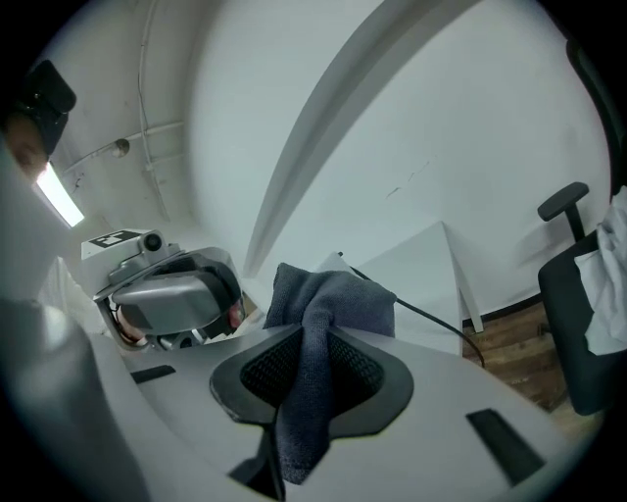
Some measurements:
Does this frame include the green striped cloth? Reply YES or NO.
NO
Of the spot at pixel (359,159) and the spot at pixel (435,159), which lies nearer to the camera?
the spot at pixel (435,159)
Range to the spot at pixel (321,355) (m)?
0.096 m
